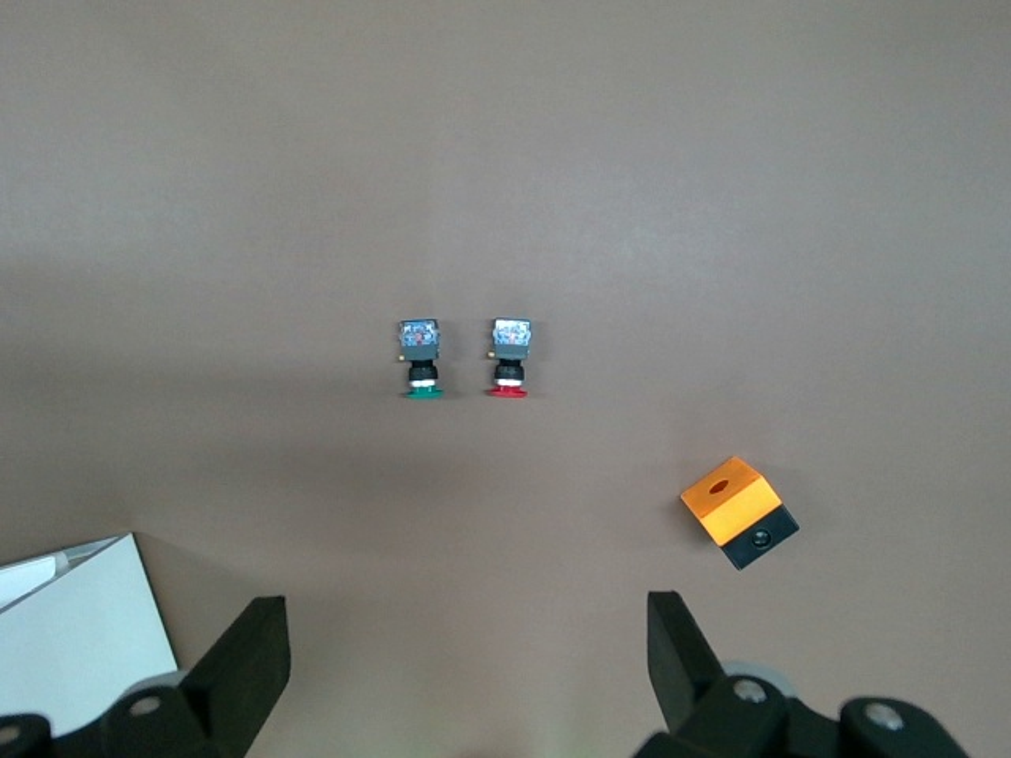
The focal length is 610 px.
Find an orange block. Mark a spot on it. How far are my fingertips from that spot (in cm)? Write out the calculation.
Where the fingertips would meet: pixel (468, 603), depth ≈ 16.4 cm
Orange block: pixel (732, 496), depth ≈ 57.1 cm
Ahead = object depth − fingertip depth = 57.1 − 16.4 = 40.7 cm
Right of the fingertips ≈ 22.0 cm
Down from the fingertips ≈ 4.8 cm
Straight-line distance = √(ahead² + right² + down²) = √(40.7² + 22.0² + 4.8²) = 46.5 cm
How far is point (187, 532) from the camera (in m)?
0.66
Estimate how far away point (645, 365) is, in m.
0.63
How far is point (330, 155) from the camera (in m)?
0.60
